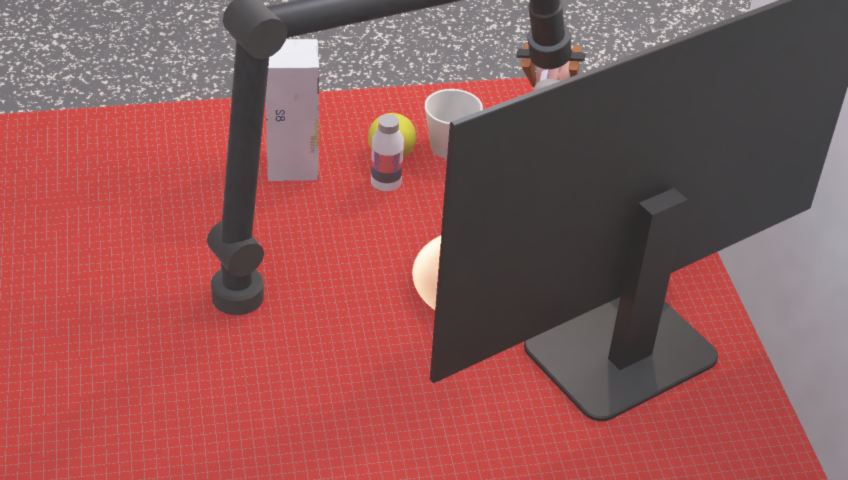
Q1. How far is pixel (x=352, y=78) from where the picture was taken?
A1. 12.3 ft

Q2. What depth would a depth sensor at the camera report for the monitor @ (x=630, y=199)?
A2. 5.6 ft

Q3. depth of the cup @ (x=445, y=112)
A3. 7.3 ft

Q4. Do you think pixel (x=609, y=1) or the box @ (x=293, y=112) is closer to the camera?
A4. the box @ (x=293, y=112)

